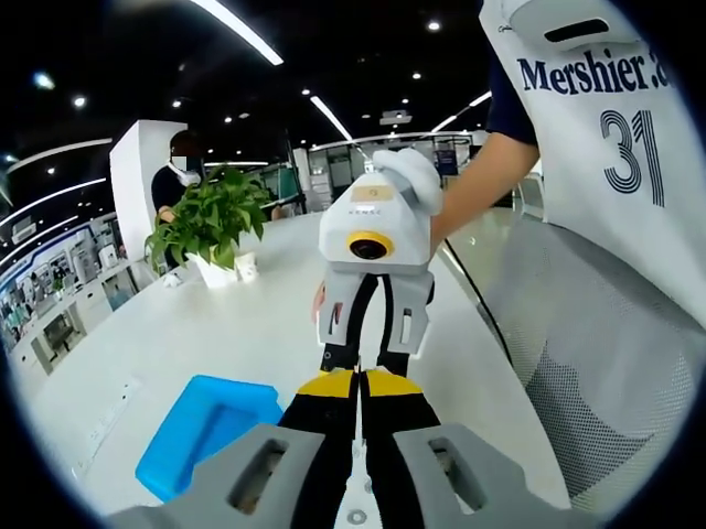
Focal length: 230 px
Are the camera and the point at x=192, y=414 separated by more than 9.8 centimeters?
yep

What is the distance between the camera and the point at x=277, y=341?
35.2 centimeters

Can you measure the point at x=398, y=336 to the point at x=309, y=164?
537.6 centimeters

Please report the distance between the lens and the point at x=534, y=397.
17.8 centimeters

